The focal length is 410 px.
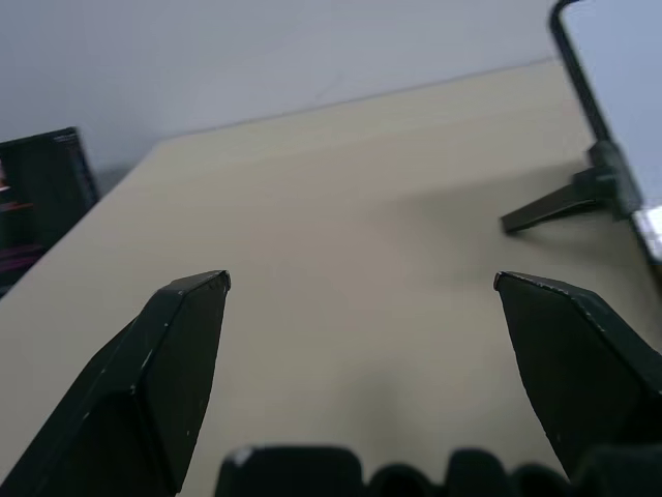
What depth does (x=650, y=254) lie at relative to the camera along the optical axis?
17.6 centimetres

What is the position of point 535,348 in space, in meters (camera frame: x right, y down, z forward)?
(0.043, 0.021, 0.085)

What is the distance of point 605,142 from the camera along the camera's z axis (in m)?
0.187

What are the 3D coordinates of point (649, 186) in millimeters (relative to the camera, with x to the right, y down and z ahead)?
(142, -28, 180)

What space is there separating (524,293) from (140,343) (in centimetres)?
7.9

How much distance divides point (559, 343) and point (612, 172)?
141mm

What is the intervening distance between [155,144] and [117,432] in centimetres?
64.5

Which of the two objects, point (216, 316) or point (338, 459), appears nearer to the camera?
point (338, 459)

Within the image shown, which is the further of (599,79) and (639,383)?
(599,79)

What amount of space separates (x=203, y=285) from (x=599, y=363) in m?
0.075

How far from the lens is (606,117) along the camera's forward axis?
0.624ft

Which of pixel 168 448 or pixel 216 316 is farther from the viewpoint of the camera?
pixel 216 316

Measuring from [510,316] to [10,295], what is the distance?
38.4 centimetres

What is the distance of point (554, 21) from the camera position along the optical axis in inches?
7.83

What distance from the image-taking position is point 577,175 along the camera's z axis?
0.638 ft

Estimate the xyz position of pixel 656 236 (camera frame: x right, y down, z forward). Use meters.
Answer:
(0.141, -0.006, 0.174)

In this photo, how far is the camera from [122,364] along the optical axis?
61 millimetres

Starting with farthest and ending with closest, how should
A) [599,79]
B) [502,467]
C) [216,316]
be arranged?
[599,79], [216,316], [502,467]

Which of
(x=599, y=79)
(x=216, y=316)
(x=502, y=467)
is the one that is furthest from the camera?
(x=599, y=79)

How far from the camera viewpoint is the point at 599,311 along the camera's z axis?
72mm

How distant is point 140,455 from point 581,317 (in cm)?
7.7

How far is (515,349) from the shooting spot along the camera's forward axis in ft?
0.310

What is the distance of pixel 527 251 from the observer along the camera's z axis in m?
0.231
